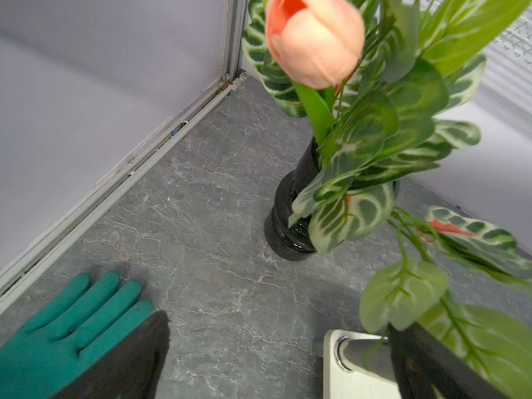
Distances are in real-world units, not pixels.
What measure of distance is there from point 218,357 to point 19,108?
31.2cm

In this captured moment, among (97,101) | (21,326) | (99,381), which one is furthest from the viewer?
(97,101)

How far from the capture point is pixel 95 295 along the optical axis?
0.788ft

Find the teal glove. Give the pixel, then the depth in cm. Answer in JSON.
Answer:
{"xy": [54, 338], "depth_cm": 22.2}

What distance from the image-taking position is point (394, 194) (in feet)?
0.37

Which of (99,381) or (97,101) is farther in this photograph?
(97,101)

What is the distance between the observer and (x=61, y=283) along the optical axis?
25.9 centimetres

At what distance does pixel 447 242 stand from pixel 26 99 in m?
0.36

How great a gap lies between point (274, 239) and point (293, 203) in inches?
8.04

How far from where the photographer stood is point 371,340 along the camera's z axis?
209 millimetres

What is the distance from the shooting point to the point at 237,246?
12.75 inches

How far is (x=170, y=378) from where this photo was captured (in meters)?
0.24

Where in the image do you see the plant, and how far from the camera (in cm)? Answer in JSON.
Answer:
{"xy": [365, 138], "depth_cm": 10.3}

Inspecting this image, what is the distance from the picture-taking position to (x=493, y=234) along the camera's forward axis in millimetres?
132

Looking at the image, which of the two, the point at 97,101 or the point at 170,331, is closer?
the point at 170,331

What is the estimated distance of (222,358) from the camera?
26.3cm

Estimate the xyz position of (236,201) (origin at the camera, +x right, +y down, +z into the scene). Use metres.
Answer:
(-0.045, 0.003, 0.356)

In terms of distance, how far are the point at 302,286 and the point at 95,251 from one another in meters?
0.27

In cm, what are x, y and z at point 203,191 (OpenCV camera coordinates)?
(-9.6, -1.2, 34.9)
